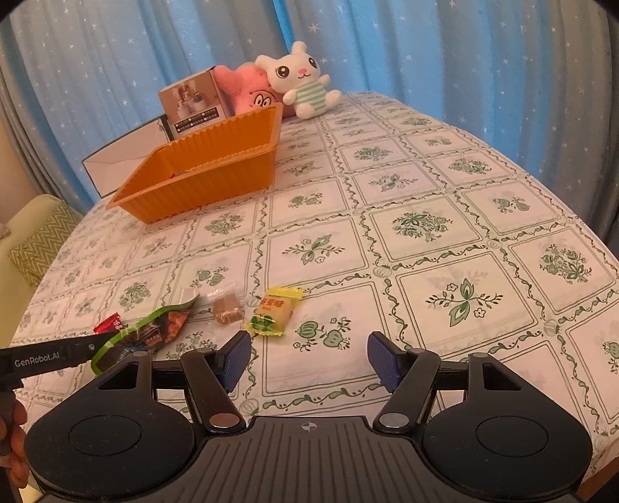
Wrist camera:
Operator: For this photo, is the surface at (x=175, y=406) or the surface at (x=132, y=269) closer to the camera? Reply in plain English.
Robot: That would be the surface at (x=175, y=406).
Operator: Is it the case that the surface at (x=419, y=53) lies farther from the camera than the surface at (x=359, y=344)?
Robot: Yes
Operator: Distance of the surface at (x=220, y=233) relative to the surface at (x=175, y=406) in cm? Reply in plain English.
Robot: approx 20.2 centimetres
